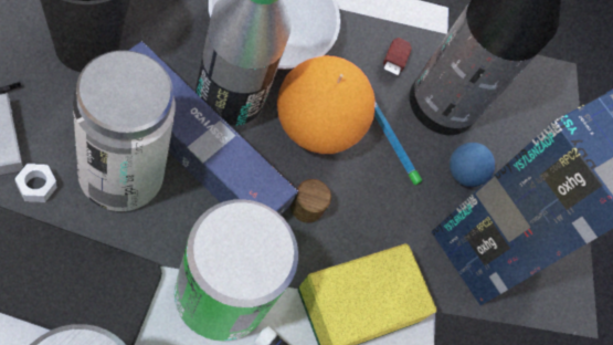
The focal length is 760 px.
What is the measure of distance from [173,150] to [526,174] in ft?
0.92

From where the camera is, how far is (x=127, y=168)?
526 millimetres

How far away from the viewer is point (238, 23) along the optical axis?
530 mm

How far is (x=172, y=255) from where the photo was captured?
0.60 m

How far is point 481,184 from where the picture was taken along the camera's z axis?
66.7 cm

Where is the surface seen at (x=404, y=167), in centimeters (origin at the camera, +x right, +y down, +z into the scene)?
(8.8, -0.5, 67.7)

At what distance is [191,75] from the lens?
66.9 centimetres

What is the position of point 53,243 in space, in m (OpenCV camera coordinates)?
(-0.190, 0.053, 0.573)

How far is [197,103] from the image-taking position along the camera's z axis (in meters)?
0.62

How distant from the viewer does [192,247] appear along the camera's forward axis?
0.49m

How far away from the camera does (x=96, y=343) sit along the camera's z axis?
1.488 feet

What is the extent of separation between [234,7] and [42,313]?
0.26m

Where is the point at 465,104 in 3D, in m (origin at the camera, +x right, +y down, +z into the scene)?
(0.138, -0.059, 0.655)

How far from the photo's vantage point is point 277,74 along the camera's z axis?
69.0 cm
